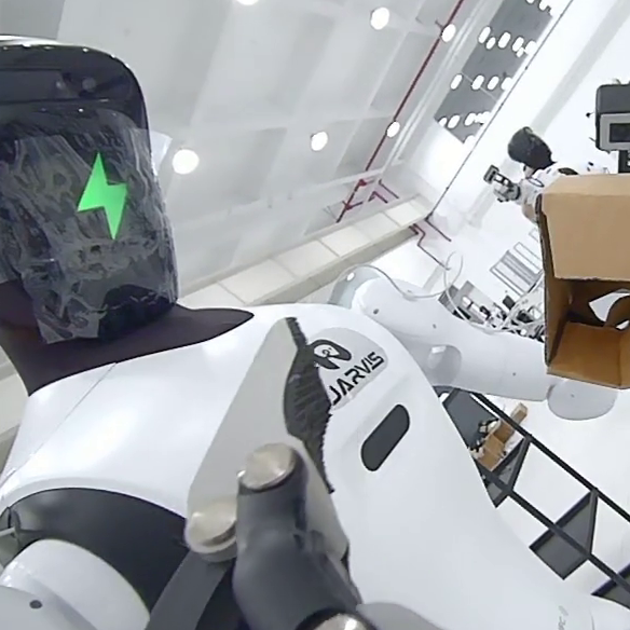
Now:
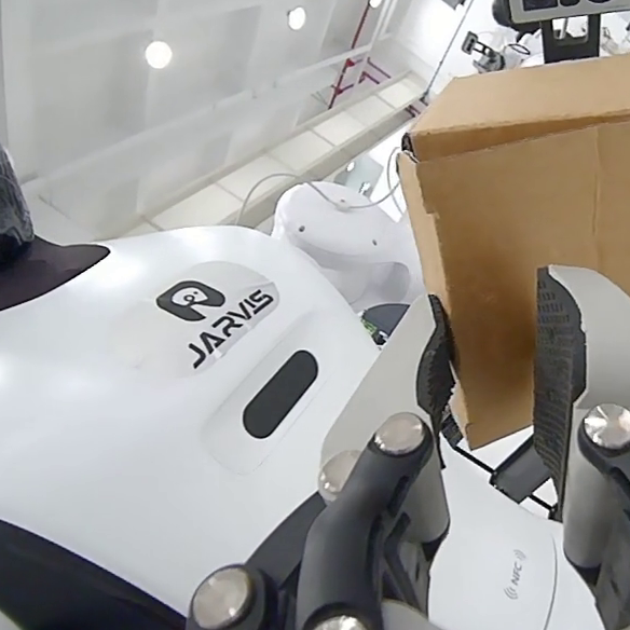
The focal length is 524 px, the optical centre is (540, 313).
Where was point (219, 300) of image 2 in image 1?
[347, 356]
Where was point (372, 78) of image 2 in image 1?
[381, 197]
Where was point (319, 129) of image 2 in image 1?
[326, 240]
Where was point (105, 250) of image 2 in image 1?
[247, 313]
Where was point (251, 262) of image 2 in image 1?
[363, 331]
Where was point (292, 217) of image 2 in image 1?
[368, 302]
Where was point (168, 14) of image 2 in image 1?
[201, 127]
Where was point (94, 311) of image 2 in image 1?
[251, 355]
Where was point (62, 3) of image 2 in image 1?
hidden
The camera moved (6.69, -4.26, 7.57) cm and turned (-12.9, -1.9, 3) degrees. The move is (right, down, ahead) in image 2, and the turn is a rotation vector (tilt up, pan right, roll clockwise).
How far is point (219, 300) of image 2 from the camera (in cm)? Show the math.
Same point in image 1: (347, 356)
Lens distortion: small
Without the rotation = (347, 356) rotated by (12.9, 1.9, -3) degrees = (365, 247)
Shift in x = 365 - 219 = 146 px
Pixels from centre = 365 - 540 = -175 px
Depth = (focal length × move right - pixels from centre × move ahead) / shift = (524 × 6.69 - (-175) × 7.57) / 146 = (3505.56 - (-1324.75)) / 146 = 4830.31 / 146 = 33.1 cm
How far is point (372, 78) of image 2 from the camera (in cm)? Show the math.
Same point in image 1: (381, 197)
Lens distortion: small
Without the rotation = (381, 197) rotated by (12.9, 1.9, -3) degrees = (379, 75)
Shift in x = 379 - 372 = 7 px, too small to triangulate
Depth ≈ 691.4 cm
